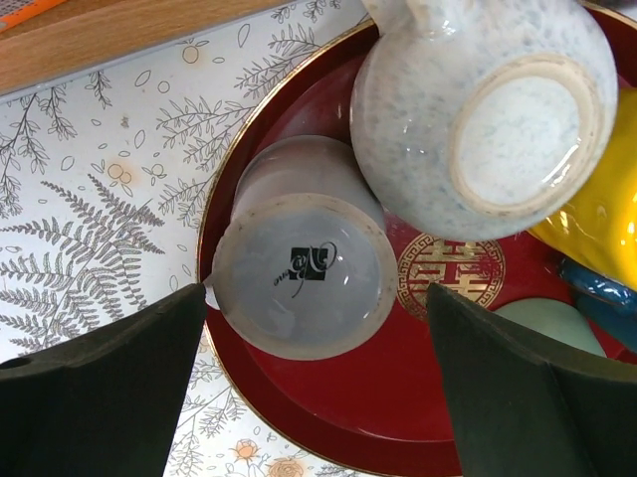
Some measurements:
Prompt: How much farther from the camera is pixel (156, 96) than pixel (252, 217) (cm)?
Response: Approx. 7.5cm.

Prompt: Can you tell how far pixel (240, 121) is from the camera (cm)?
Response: Approx. 21.3cm.

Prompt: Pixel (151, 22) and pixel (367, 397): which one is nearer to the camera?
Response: Pixel (151, 22).

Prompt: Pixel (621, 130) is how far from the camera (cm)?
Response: Approx. 14.8cm.

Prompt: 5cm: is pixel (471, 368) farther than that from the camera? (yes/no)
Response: Yes.

